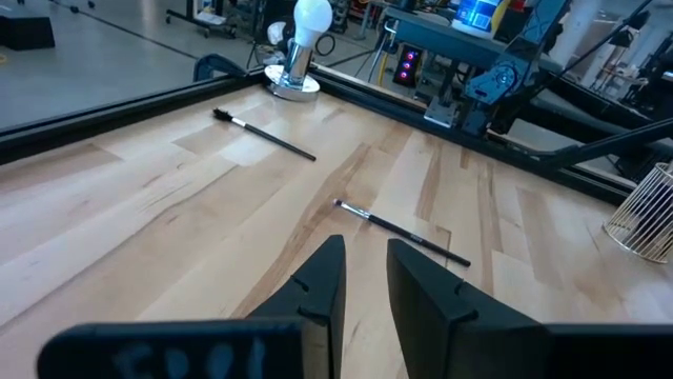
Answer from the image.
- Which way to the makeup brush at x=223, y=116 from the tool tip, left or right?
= left
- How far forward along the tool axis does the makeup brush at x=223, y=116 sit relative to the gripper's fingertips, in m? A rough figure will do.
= 0.34
